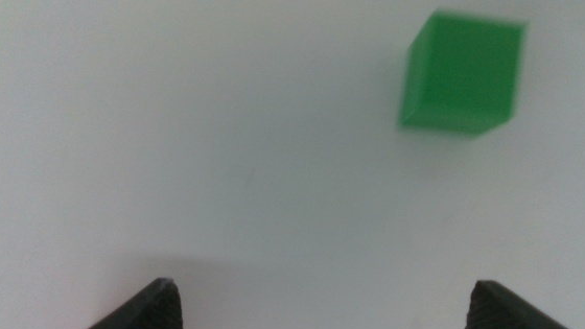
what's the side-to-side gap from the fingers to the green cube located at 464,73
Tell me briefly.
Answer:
79 mm to the right, more or less.
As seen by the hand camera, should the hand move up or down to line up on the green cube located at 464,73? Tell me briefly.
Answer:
Up, in the camera frame.
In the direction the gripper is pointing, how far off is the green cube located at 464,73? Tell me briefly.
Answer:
The green cube located at 464,73: 152 mm.
